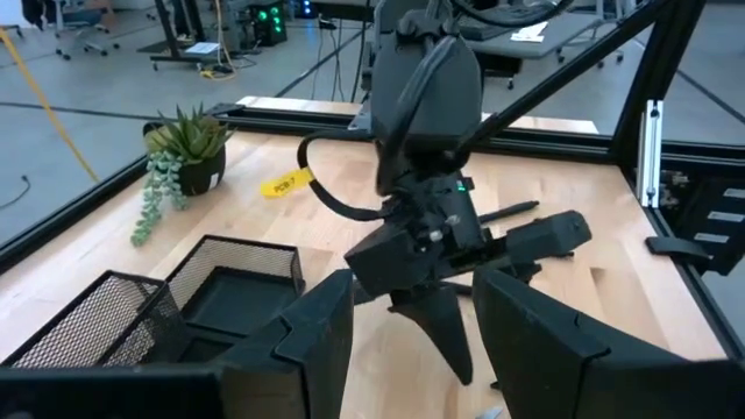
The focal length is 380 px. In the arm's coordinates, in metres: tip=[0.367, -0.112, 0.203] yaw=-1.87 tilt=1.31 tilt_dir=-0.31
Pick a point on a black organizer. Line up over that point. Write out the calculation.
Black organizer: at (221, 285)
Where the gripper would land: below the image
Error right in the image: about -0.161 m
Error up in the image: about 0.194 m
Image right, in the arm's axes = (cos(yaw), sin(yaw)) = (cos(-1.87), sin(-1.87)) = (-0.295, -0.956)
Image up, in the arm's axes = (-sin(yaw), cos(yaw)) = (0.956, -0.295)
Move = error right * image right + error up * image up = -0.161 * (-0.295, -0.956) + 0.194 * (0.956, -0.295) = (0.233, 0.097) m
Goal = tip + move = (0.367, -0.112) + (0.233, 0.097) = (0.600, -0.015) m
Distance to move = sqrt(0.233^2 + 0.097^2) = 0.252 m
Lined up before moving (within 0.02 m)? 0.252 >= 0.02, so no
